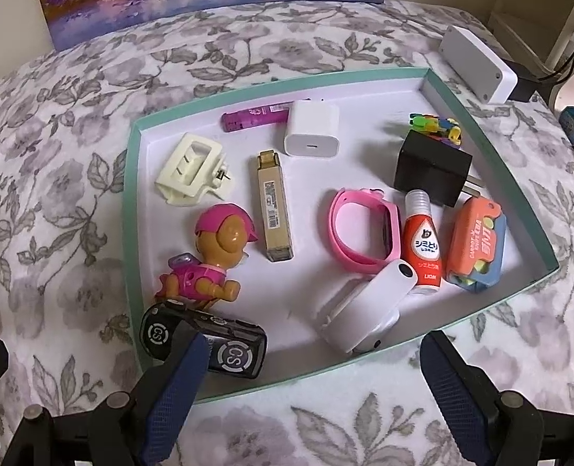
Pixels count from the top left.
Depth of the spot at (40, 283) from the viewer?
22 cm
Depth of the tray at (133, 225) from the viewer?
21 cm
Depth of the spot at (37, 309) from the viewer?
21 cm
Depth of the spot at (142, 108) from the viewer?
30 cm
Depth of the spot at (356, 48) from the viewer?
34 cm
